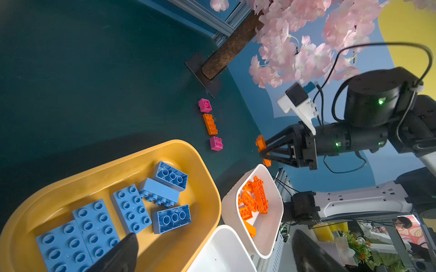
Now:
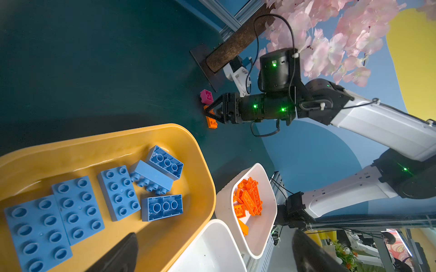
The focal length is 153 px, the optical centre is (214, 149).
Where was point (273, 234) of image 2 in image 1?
[282, 231]
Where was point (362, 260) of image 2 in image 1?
[377, 248]
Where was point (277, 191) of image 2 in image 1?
[282, 190]
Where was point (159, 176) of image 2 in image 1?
[166, 191]
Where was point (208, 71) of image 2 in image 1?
[204, 79]
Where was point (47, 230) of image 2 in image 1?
[72, 252]
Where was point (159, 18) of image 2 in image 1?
[153, 36]
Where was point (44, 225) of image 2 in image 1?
[69, 248]
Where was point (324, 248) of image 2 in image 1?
[334, 242]
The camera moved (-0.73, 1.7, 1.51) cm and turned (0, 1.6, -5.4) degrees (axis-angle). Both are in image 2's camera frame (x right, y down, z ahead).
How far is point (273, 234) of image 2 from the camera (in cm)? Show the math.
Match in image 1: (282, 231)
Lens distortion: small, but non-square pixels can throw off triangulation
Depth by eye ≈ 55.6 cm
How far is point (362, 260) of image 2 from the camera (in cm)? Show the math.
Match in image 1: (377, 248)
Lens distortion: small, but non-square pixels can throw off triangulation
Depth by eye ≈ 98.4 cm
